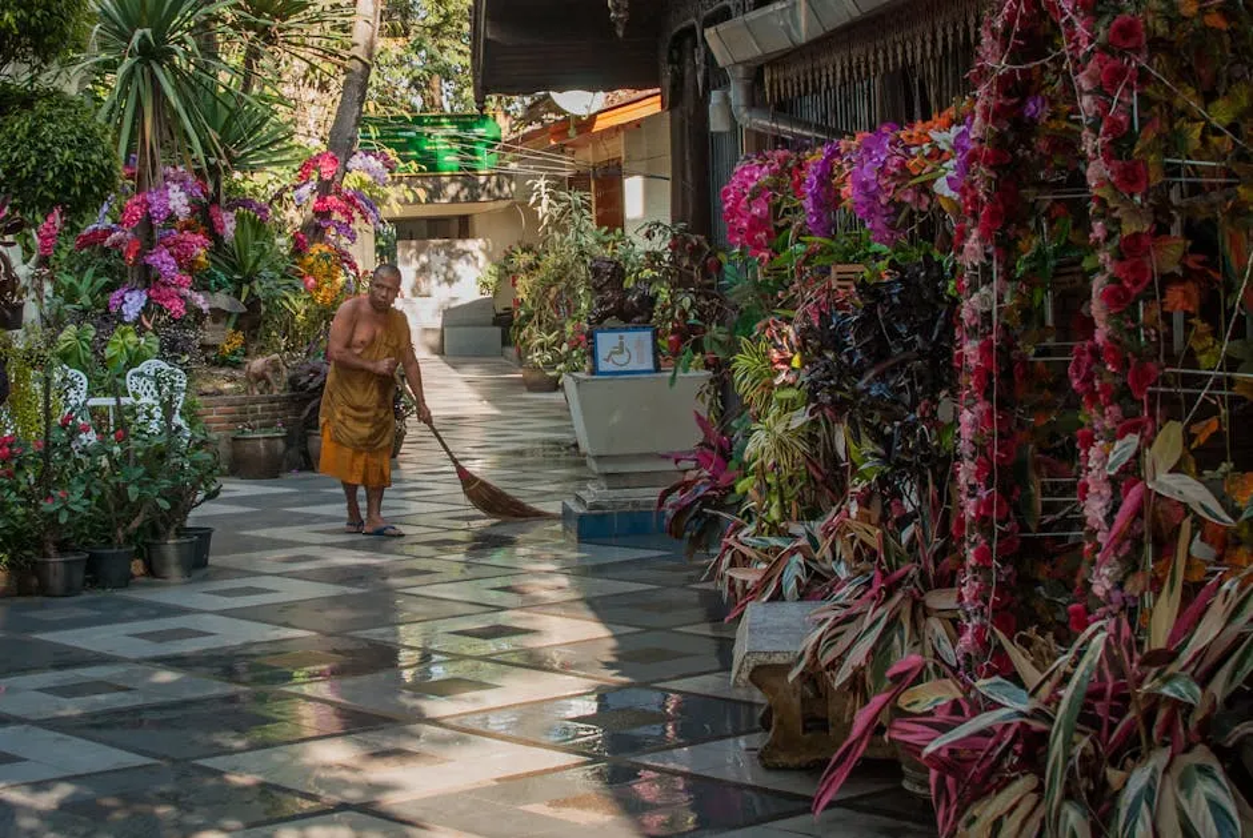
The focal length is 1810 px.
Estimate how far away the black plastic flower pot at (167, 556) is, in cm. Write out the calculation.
Edges: (146, 559), (194, 559)
Real size ≈ 25.8 cm
Size in pixels = 194 - 146 = 48 px
Depth = focal length * real size / size in pixels = 1810 * 25.8 / 48 = 972.9 cm
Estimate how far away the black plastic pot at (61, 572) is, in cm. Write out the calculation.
Edges: (35, 574), (85, 574)
Real size ≈ 25.5 cm
Size in pixels = 85 - 35 = 50 px
Depth = focal length * real size / size in pixels = 1810 * 25.5 / 50 = 923.1 cm
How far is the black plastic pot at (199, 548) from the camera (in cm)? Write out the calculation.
Edges: (197, 526), (197, 570)
Real size ≈ 24.8 cm
Size in pixels = 570 - 526 = 44 px
Depth = focal length * real size / size in pixels = 1810 * 24.8 / 44 = 1020.2 cm
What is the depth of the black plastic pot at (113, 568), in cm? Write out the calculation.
Edges: (87, 568), (132, 568)
Real size ≈ 23.6 cm
Size in pixels = 132 - 87 = 45 px
Depth = focal length * real size / size in pixels = 1810 * 23.6 / 45 = 949.2 cm
